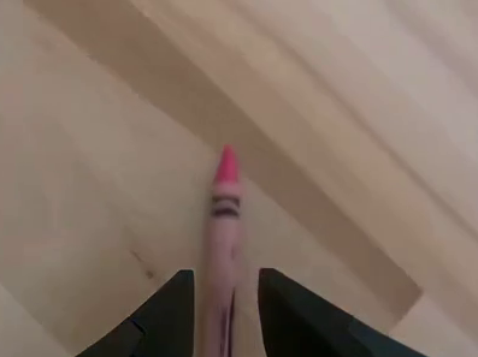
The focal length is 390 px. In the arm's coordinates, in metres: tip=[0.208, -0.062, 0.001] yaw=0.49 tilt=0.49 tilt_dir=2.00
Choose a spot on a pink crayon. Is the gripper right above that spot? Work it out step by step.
Pink crayon: at (224, 280)
Where the gripper would land: (227, 280)
Error right in the image ≈ -0.001 m
Error up in the image ≈ 0.000 m
Image right, in the arm's axes = (cos(yaw), sin(yaw)) = (cos(0.49), sin(0.49)) = (0.882, 0.471)
Image up, in the arm's axes = (-sin(yaw), cos(yaw)) = (-0.471, 0.882)
Move = error right * image right + error up * image up = -0.001 * (0.882, 0.471) + 0.000 * (-0.471, 0.882) = (-0.001, 0.000) m
Goal = tip + move = (0.208, -0.062) + (-0.001, 0.000) = (0.207, -0.062) m
Length of the move = sqrt((-0.001)^2 + 0.000^2) = 0.001 m
Lined up (within 0.02 m)? 0.001 < 0.02, so yes
